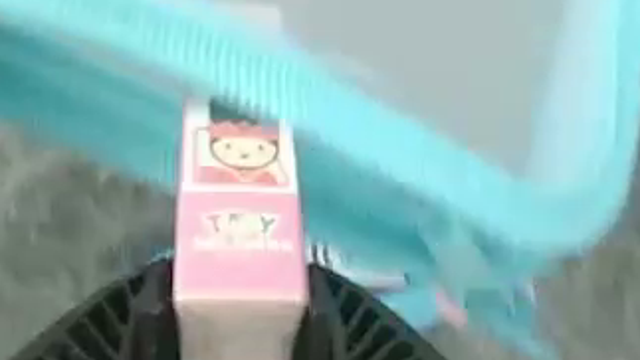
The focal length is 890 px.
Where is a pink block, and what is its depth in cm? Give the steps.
Position in the image: (240, 194)
Edge pixels: (177, 234), (302, 234)
Size in pixels = 302 - 177 = 125 px
Physical size: about 1.6 cm
Depth = focal length * physical size / size in pixels = 890 * 1.6 / 125 = 11.4 cm
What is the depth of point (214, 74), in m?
0.137
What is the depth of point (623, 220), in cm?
24.1
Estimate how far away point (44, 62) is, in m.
0.149
